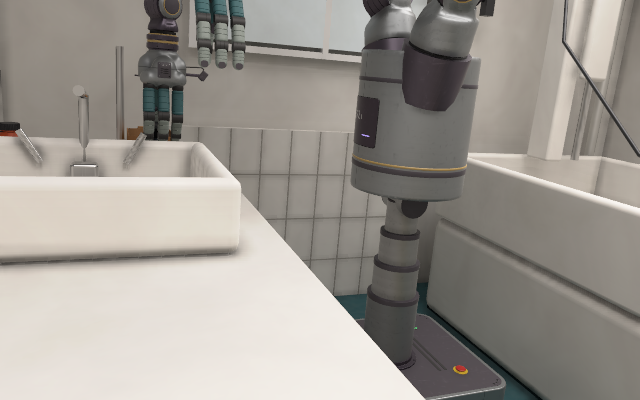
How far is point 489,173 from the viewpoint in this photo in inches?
92.29

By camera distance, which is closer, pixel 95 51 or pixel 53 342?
pixel 53 342

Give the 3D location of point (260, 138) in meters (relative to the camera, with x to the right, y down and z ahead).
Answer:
(-0.286, -0.296, 2.564)

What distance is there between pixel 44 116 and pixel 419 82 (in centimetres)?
170.8

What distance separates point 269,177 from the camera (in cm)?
262.9

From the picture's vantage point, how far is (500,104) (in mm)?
3100

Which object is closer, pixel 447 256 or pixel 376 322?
pixel 376 322

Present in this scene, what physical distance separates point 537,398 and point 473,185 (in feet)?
3.06

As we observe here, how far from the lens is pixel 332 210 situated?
279.5cm

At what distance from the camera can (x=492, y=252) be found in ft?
7.67

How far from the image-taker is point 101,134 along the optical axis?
7.871ft

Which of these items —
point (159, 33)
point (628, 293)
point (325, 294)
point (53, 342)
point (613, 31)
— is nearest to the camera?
point (53, 342)

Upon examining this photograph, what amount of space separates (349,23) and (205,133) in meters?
0.88

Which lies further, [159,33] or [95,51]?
[95,51]

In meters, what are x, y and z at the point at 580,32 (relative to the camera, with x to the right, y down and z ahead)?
(1.219, -0.784, 2.494)

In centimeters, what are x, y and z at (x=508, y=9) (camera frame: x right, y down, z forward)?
(104.7, -105.9, 296.0)

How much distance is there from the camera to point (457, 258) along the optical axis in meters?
2.57

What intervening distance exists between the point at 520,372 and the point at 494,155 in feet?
3.59

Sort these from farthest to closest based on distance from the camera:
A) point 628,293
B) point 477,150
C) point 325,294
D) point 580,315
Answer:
point 477,150 → point 580,315 → point 628,293 → point 325,294

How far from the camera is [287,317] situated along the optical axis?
745mm

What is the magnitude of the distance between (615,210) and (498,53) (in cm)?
152.6

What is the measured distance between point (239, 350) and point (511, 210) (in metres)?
1.81

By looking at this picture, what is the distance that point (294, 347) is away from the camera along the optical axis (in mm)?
666
